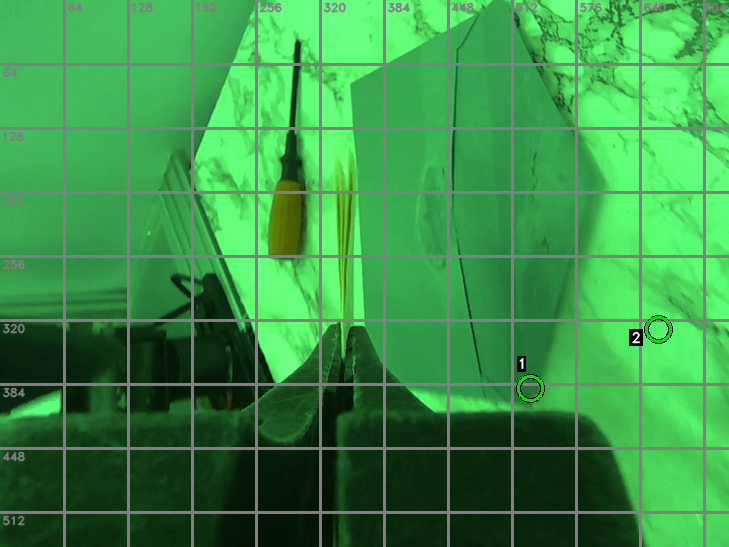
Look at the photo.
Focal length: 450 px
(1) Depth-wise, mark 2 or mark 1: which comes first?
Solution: mark 2
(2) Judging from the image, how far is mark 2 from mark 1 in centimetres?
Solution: approximately 6.9cm
